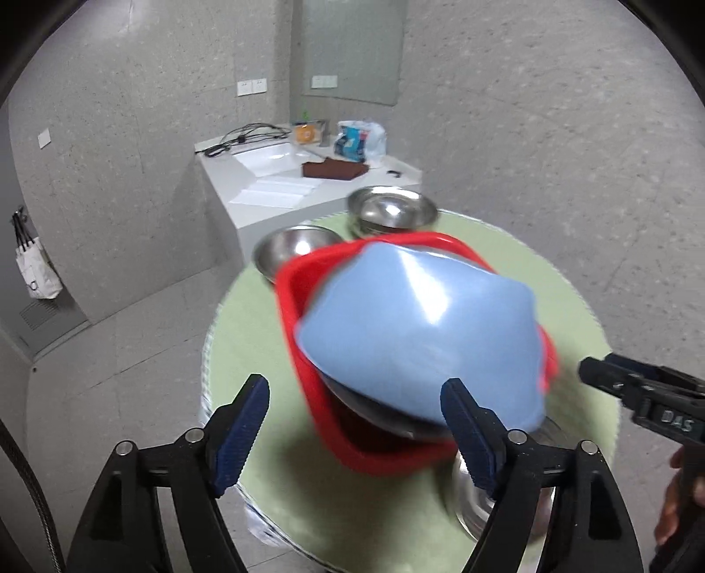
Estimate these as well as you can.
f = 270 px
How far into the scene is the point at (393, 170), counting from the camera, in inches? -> 33.6 inches.
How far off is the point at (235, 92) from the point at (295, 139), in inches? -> 18.2 inches.
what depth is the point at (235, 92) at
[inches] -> 39.9 inches.
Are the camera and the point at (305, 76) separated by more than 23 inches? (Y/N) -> Y.
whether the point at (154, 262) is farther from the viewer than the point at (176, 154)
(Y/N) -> Y.
